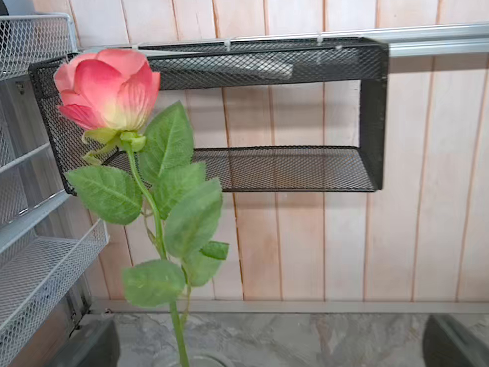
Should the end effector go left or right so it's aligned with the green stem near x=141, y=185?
Left
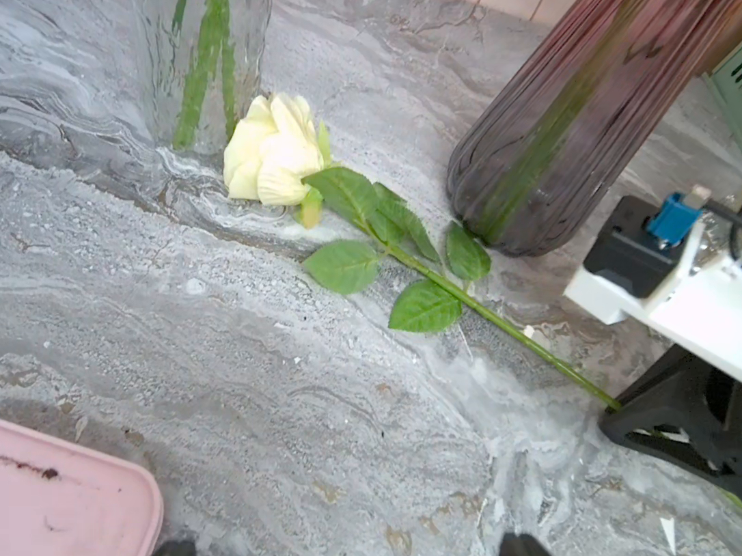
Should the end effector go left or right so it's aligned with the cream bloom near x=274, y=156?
Left
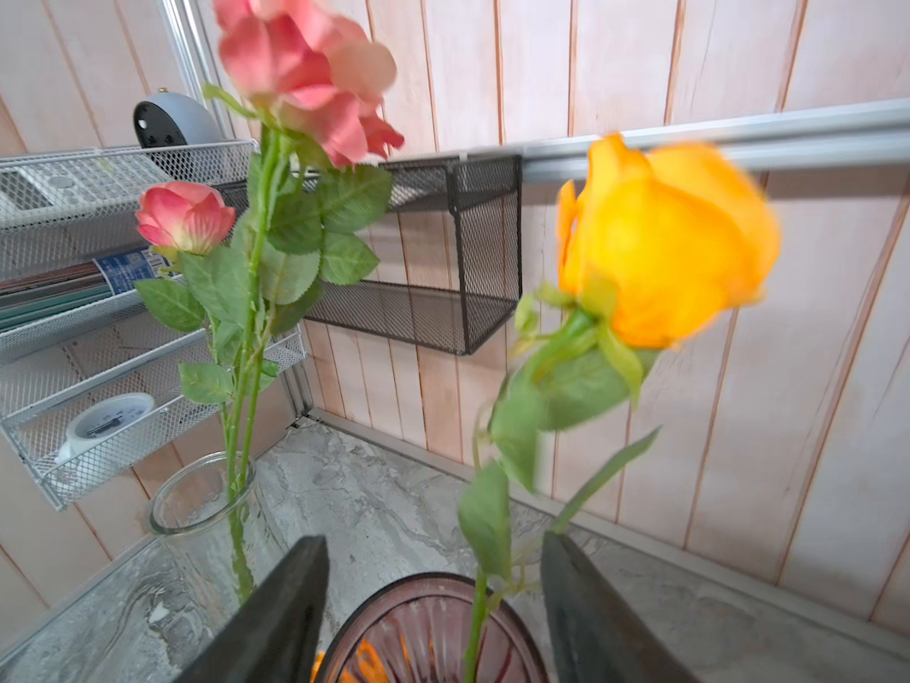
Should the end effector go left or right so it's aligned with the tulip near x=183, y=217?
Left
